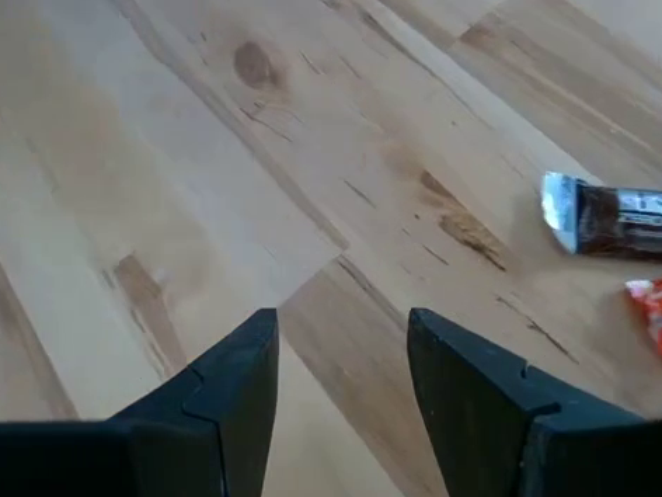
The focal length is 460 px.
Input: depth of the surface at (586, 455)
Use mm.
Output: I'd say 50 mm.
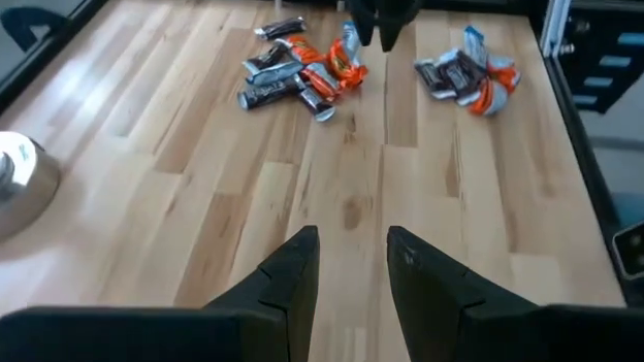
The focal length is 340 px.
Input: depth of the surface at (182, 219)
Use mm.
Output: I'd say 353 mm.
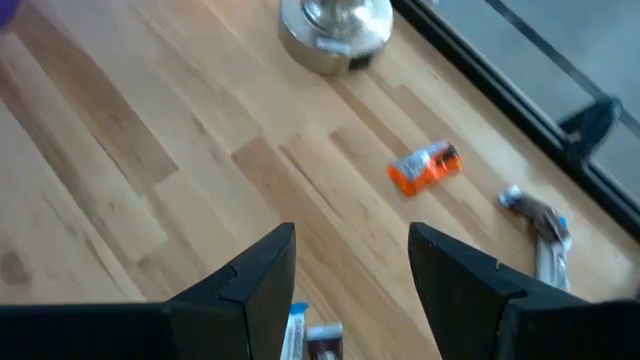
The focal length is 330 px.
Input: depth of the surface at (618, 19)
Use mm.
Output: I'd say 1743 mm.
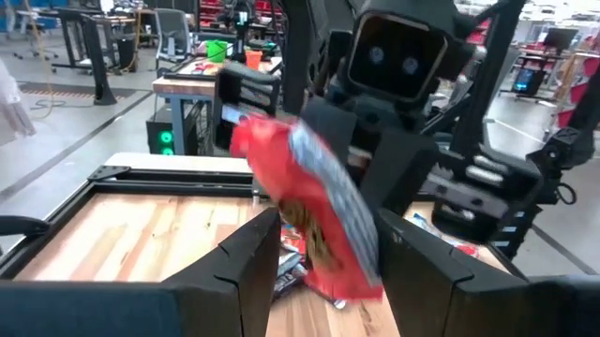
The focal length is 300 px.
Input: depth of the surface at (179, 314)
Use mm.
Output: I'd say 35 mm.
